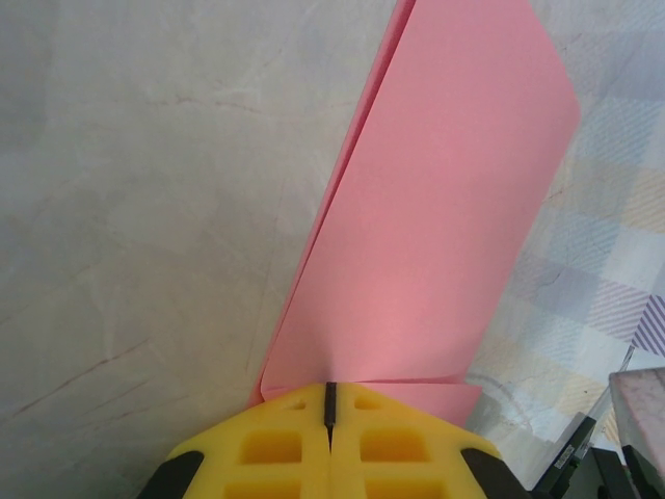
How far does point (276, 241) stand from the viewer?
0.230 ft

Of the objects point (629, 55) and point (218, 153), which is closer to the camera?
point (218, 153)

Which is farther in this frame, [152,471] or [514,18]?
[514,18]

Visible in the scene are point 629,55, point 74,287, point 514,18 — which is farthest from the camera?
point 629,55

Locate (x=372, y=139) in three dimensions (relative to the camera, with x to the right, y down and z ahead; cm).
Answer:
(0.9, -2.1, 7.8)

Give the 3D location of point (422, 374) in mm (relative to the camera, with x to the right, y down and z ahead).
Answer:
(30, 38, 126)

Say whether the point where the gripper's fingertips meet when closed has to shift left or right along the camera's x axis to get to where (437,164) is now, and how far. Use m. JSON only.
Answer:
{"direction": "right", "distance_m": 0.025}

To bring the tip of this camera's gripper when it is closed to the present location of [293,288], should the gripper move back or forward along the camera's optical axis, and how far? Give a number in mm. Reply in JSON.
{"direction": "back", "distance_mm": 17}

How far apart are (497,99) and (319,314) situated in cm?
7.2

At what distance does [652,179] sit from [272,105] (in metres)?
0.330

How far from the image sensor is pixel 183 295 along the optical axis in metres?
0.061

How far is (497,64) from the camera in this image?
0.100m

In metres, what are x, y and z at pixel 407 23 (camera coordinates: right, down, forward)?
(0.015, -0.042, 0.075)

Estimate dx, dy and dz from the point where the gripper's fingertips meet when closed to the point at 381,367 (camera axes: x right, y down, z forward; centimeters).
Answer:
(1.4, -0.5, 1.5)

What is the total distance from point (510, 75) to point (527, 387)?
0.184 metres

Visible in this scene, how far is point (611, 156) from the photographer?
0.196 metres

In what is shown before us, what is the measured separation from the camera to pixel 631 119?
19.9 centimetres

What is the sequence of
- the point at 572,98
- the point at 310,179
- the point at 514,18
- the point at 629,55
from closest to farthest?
the point at 310,179 → the point at 514,18 → the point at 572,98 → the point at 629,55

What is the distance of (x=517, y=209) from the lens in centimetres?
13.7

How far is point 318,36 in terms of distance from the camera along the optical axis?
0.063 m

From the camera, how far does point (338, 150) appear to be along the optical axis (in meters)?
0.073

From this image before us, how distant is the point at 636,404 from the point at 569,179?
9.8 centimetres

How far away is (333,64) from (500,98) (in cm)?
6.0

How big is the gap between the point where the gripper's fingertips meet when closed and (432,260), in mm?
45

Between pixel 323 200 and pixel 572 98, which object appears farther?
pixel 572 98

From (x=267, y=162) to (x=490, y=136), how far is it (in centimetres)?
7.2

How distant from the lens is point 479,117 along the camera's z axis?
10.2 cm
